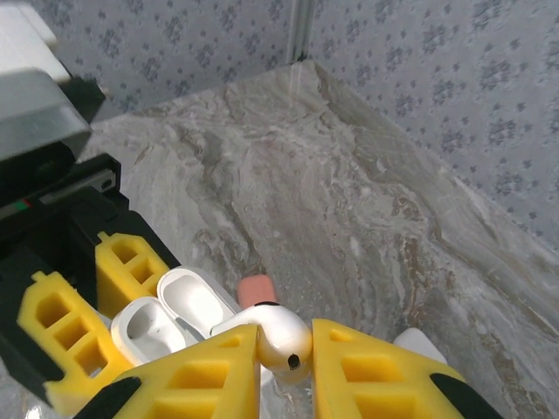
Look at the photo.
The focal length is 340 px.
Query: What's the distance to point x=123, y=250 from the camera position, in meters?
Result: It's about 0.153m away.
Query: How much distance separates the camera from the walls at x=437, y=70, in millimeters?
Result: Looks like 571mm.
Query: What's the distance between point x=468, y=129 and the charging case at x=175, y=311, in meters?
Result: It comes to 0.587m.
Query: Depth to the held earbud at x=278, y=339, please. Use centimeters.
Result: It's 8.3cm away.
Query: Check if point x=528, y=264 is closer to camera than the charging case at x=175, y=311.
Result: no
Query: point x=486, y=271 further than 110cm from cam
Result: no
